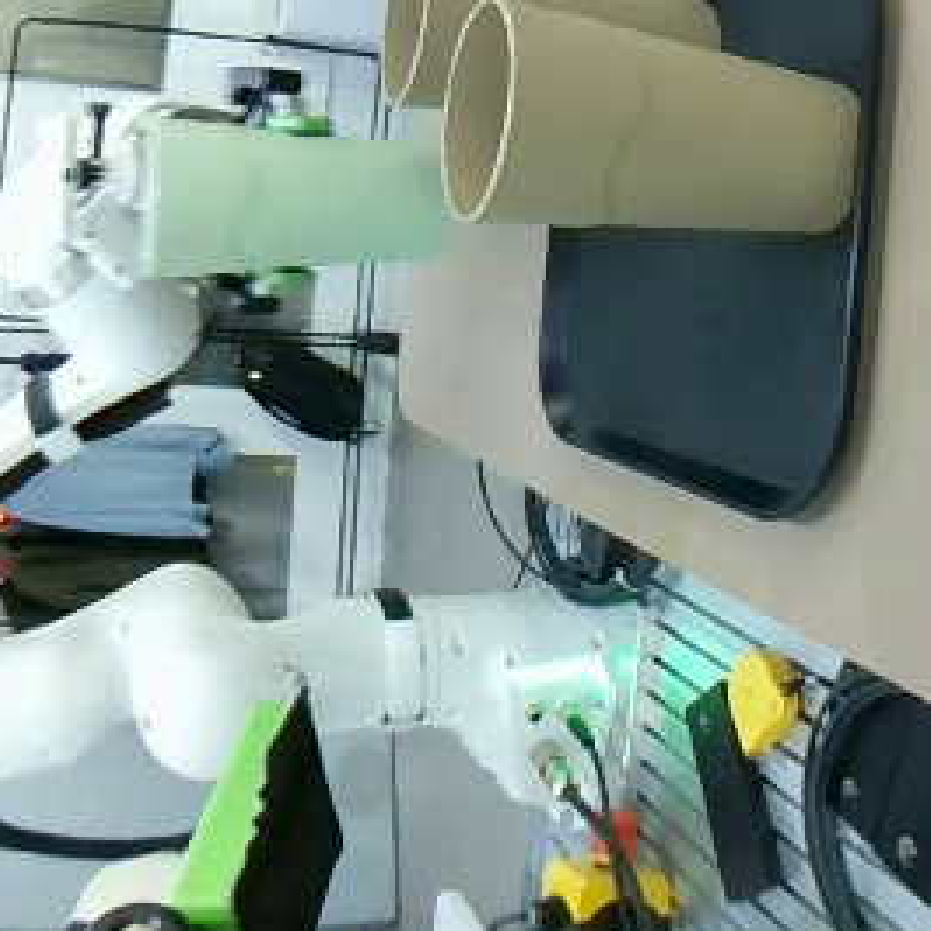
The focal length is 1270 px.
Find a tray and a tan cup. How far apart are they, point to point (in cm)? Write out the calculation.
Tray: pixel (701, 351), depth ≈ 63.3 cm
Tan cup: pixel (579, 124), depth ≈ 44.4 cm
Offset across the image ≈ 9.4 cm
Depth offset = 63.3 − 44.4 = 18.9 cm
Total distance = √(offset across the image² + depth offset²) = √(9.4² + 18.9²) = 21.1 cm
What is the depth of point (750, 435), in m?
0.586
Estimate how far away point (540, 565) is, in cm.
107.4
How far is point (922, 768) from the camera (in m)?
0.661
